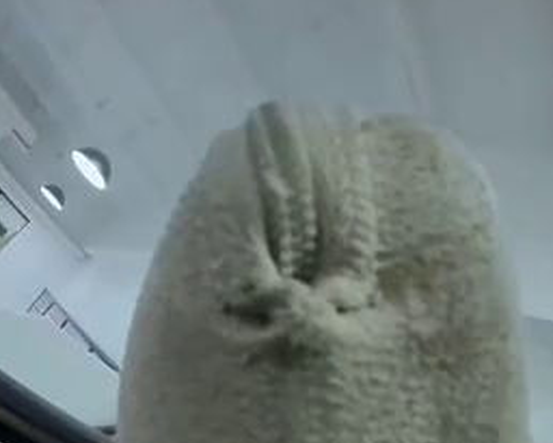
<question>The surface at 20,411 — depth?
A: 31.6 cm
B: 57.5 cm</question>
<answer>A</answer>
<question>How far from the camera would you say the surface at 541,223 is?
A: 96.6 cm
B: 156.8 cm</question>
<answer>B</answer>
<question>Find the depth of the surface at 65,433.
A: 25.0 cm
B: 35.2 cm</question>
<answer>B</answer>
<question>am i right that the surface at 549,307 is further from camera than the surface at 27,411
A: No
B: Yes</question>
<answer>B</answer>
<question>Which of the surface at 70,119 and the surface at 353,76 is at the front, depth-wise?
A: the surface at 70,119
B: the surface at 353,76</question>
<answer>B</answer>
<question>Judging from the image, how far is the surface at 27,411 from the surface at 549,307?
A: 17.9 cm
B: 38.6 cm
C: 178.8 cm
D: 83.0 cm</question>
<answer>C</answer>
